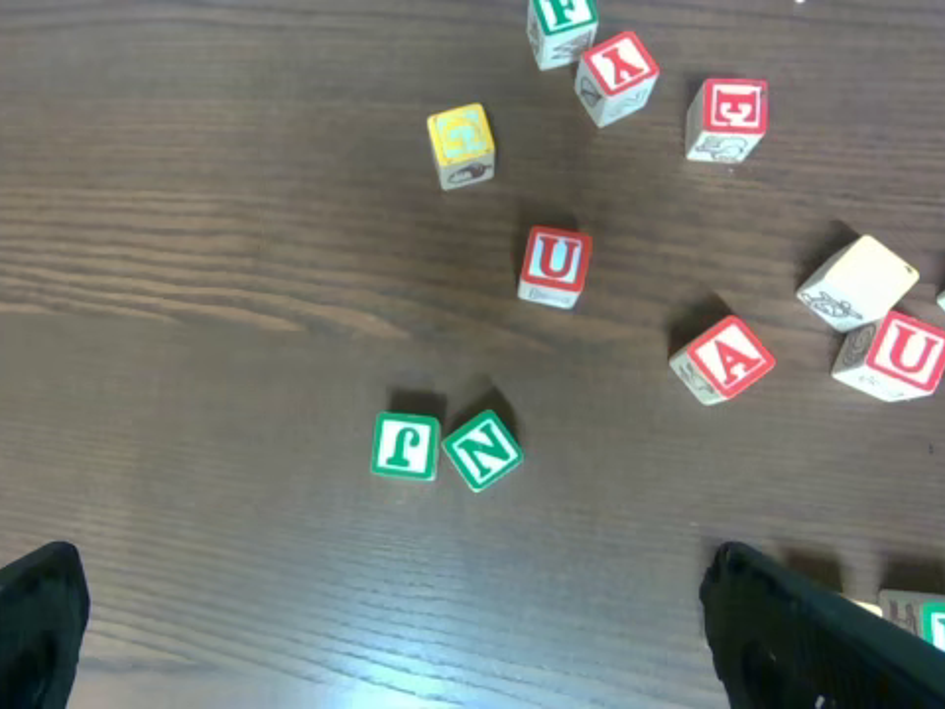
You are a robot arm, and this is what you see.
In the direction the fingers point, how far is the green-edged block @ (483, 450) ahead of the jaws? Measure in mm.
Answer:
Only counting the approach direction, the green-edged block @ (483, 450) is forward of the fingertip plane by 183 millimeters.
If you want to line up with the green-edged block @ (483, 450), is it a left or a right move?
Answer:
Measured against the claw, the green-edged block @ (483, 450) lies right.
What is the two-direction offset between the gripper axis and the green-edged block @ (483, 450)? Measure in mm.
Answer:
To line the gripper up with the green-edged block @ (483, 450) in its own frame, it should move 45 millimeters to the right and 102 millimeters down.
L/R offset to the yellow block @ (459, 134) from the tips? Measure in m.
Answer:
Relative to the jaws, the side-to-side position of the yellow block @ (459, 134) is 0.038 meters to the right.
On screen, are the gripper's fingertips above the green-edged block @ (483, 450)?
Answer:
No.
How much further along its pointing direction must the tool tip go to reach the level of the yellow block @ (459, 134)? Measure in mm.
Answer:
Along the gripper's pointing direction, the yellow block @ (459, 134) lies ahead of the fingertips by 282 millimeters.
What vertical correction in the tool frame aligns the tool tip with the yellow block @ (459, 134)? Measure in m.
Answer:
For the arm to point straight at the yellow block @ (459, 134), its up/down shift in the tool frame is 0.028 meters up.
